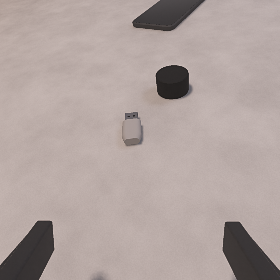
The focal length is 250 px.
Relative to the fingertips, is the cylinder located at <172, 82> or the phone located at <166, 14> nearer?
The cylinder.
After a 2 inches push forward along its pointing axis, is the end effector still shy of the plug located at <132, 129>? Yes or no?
Yes.
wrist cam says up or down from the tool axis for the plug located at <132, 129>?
Up.
